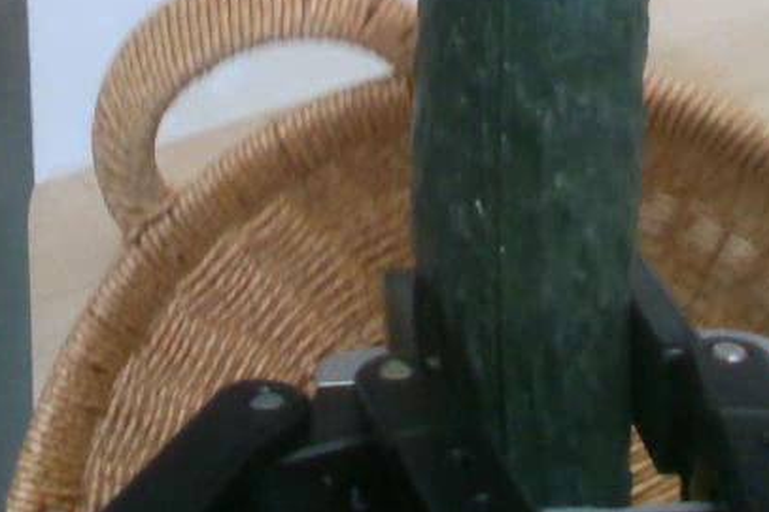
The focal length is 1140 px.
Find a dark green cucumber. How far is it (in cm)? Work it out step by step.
Location: (537, 63)
Endpoints: (413, 87), (642, 98)
Apparent size = √((642 − 413)² + (98 − 87)²) = 229 px
Real size ≈ 3.1 cm
Distance = focal length × real size / apparent size = 1140 × 3.1 / 229 = 15.4 cm
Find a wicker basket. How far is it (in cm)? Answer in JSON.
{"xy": [218, 308], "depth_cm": 35.4}
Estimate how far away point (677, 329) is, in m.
0.15
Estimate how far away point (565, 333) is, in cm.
15.2
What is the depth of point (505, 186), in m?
0.15
